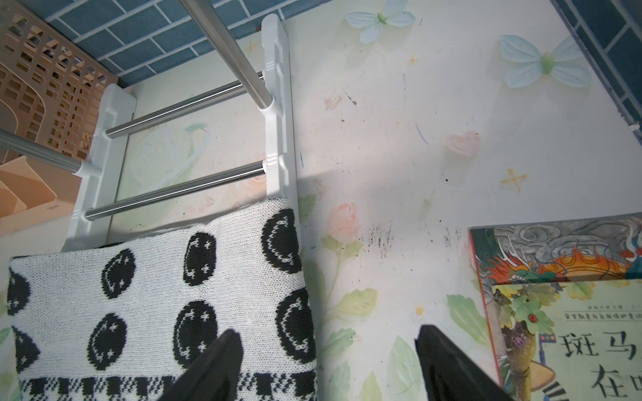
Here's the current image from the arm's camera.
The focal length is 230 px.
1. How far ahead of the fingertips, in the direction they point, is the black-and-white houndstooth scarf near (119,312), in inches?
I'd say 5.7 in.
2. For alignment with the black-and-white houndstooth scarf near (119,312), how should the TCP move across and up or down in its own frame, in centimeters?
To line the gripper up with the black-and-white houndstooth scarf near (119,312) in its own frame, it should move 27.4 cm left and 16.4 cm down.
